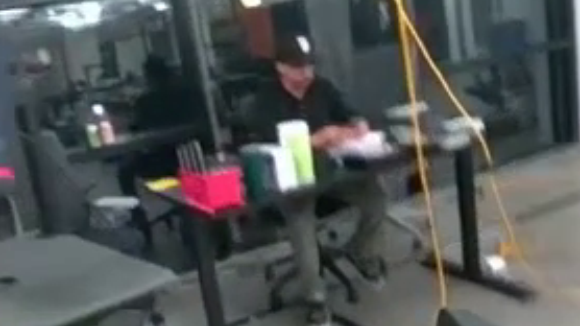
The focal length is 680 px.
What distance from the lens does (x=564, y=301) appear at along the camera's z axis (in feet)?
9.846

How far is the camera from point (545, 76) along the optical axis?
5427mm

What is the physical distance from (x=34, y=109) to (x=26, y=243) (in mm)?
2363

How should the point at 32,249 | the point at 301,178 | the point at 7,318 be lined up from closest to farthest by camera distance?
the point at 7,318 < the point at 32,249 < the point at 301,178

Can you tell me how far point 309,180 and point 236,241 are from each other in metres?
1.676

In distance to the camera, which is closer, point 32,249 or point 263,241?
point 32,249

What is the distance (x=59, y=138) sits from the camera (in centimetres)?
367.2

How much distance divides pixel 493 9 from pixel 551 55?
66.1 centimetres

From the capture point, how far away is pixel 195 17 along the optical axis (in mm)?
3873

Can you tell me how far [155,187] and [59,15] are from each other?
1.380 metres

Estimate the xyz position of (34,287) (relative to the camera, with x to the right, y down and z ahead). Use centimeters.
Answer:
(-45.6, 22.1, 115.8)

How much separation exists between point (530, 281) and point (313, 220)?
111.0cm

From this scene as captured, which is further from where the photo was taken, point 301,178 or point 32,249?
point 301,178

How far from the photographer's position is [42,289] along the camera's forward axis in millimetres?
1141

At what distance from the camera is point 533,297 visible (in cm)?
308.9

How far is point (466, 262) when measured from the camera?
340.8 cm

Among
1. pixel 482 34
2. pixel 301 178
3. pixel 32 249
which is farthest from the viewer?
pixel 482 34

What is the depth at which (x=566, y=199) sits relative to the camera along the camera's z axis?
438.4 centimetres

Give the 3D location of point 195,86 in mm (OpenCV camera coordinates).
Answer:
(-558, -434, 3935)

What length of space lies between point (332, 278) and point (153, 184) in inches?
45.87

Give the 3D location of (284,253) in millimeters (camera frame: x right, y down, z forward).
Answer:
(-41, 552, 4085)

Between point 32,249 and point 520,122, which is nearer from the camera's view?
point 32,249

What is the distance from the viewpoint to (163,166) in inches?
154.73
